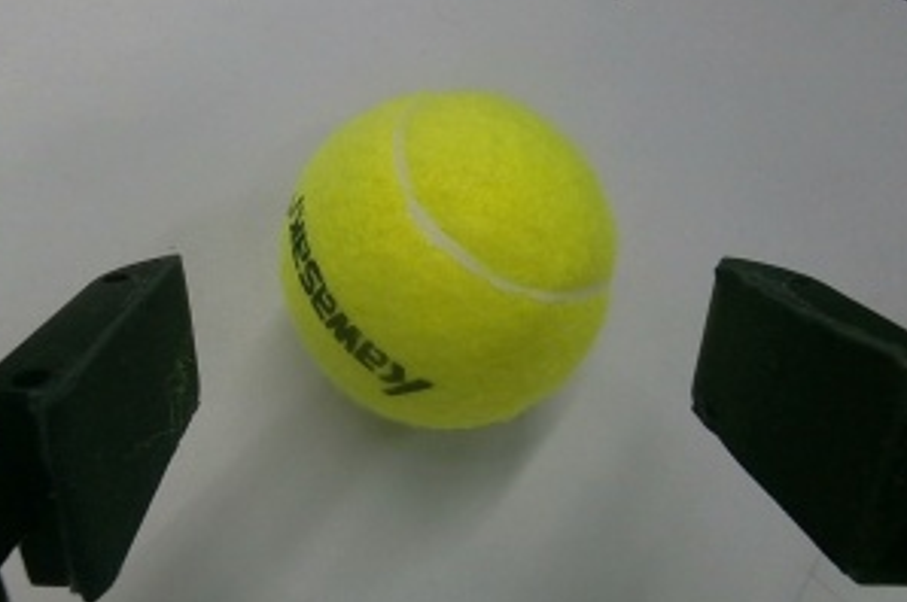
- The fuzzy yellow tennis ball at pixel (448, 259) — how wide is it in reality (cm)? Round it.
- Around 6 centimeters, I'd say.
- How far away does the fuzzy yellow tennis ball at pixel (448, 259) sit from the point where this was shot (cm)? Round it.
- Somewhere near 11 centimeters.
